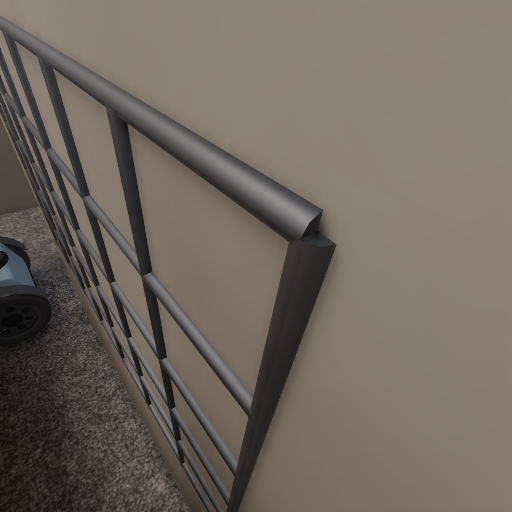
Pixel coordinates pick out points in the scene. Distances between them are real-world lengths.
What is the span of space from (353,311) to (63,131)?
33.5 centimetres

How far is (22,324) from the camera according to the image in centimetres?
164.6

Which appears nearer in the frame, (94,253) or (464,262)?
(464,262)

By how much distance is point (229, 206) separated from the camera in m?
0.127

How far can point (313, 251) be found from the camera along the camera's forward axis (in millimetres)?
90

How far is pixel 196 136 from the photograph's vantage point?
4.89 inches

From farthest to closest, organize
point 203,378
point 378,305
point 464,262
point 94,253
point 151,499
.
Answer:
point 151,499, point 94,253, point 203,378, point 378,305, point 464,262

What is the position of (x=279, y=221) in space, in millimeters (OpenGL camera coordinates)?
(8, 11, -94)

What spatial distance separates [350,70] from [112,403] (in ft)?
5.479

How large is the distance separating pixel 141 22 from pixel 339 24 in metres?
0.103

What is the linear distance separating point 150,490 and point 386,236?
150.5 centimetres

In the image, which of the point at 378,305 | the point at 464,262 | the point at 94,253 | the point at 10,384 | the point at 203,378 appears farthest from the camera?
the point at 10,384

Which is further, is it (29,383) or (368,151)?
(29,383)

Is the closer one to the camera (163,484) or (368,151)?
(368,151)

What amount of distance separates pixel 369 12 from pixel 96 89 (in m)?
0.176

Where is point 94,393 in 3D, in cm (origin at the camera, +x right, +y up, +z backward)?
(-78.0, -66.4, -141.3)

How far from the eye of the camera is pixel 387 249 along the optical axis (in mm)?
77

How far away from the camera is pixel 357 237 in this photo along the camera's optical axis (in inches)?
3.26

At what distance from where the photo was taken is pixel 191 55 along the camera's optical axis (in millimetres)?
109

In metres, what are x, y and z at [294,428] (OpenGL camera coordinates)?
(0.021, -0.094, -0.160)

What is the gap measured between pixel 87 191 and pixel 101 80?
19.4 centimetres

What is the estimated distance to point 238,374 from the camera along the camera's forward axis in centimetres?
19.4

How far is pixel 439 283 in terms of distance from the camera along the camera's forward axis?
0.070 m
